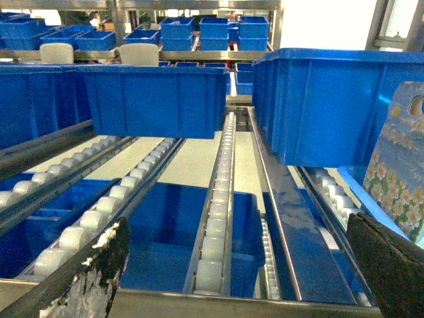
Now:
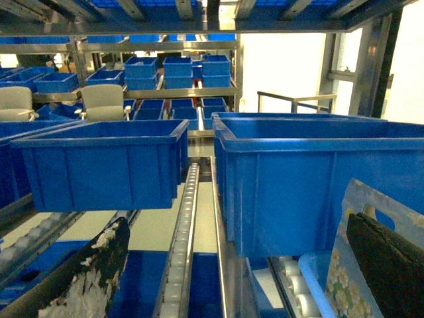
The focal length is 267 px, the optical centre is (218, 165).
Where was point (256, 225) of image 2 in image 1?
[300, 134]
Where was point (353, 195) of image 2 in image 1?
[401, 94]
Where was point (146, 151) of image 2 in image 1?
[194, 81]
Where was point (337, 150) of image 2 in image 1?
[387, 62]
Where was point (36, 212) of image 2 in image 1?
[94, 135]
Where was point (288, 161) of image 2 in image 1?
[338, 72]
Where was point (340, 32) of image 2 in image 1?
out of view
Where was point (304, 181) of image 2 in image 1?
[350, 93]
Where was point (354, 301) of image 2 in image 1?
[389, 186]
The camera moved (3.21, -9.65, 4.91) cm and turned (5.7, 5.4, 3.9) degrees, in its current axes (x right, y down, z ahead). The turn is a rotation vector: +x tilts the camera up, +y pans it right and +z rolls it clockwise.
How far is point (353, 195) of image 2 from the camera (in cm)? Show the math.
Same point in image 1: (401, 94)
Lens distortion: small
Without the rotation = (401, 94) rotated by (-5.7, -5.4, -3.9) degrees = (359, 114)
Parallax in y = 114 - 195 = -81 px
Pixels from centre = 114 - 165 = -51 px
Depth = (focal length × move down - pixels from centre × move ahead) / parallax = (267 × (-9.65) - (-51) × 4.91) / (-81) = (-2576.55 - (-250.41)) / (-81) = -2326.14 / (-81) = 28.7 cm
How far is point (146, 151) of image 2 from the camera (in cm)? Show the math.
Same point in image 1: (194, 81)
Lens distortion: small
Without the rotation = (194, 81) rotated by (-5.7, -5.4, -3.9) degrees = (165, 111)
Parallax in y = 111 - 151 = -40 px
Pixels from centre = 111 - 165 = -54 px
Depth = (focal length × move down - pixels from centre × move ahead) / parallax = (267 × (-9.65) - (-54) × 4.91) / (-40) = (-2576.55 - (-265.14)) / (-40) = -2311.41 / (-40) = 57.8 cm
